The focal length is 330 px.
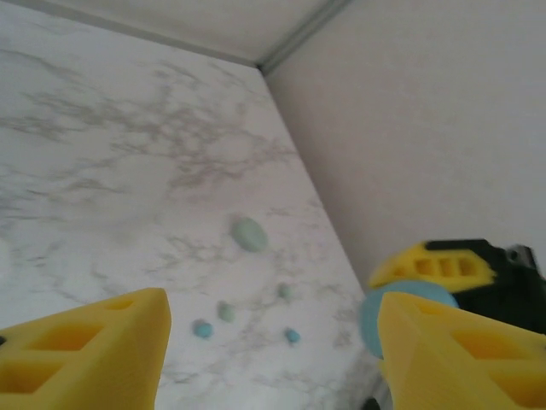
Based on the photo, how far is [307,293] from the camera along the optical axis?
589 mm

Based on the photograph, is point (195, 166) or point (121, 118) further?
point (195, 166)

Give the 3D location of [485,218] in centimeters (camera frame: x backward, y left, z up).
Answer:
(-63.7, -41.2, -2.7)

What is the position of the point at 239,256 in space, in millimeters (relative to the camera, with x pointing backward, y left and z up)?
(-505, 49, -79)

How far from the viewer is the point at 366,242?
30.76 inches

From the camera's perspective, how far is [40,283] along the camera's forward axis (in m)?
0.308

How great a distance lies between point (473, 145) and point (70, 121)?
2.191 feet

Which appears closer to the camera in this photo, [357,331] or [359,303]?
[357,331]

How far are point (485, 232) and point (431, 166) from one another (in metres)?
0.163

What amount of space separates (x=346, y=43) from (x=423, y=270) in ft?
2.220

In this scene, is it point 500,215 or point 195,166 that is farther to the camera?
point 500,215

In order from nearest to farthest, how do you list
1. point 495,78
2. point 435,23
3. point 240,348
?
point 240,348, point 495,78, point 435,23

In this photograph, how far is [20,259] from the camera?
30.4 centimetres

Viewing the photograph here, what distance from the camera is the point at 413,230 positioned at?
717mm

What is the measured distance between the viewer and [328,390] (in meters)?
0.526

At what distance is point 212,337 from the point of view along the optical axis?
41.6 centimetres

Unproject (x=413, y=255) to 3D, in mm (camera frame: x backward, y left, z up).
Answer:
(-189, -81, -29)

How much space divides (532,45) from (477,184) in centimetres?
24.5

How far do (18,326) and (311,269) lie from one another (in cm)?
58.4

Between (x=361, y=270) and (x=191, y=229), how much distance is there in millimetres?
488

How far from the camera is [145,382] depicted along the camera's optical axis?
3.01 inches

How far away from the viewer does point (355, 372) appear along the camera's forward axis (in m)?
0.596

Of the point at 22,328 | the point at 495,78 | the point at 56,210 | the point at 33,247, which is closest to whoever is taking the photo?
the point at 22,328
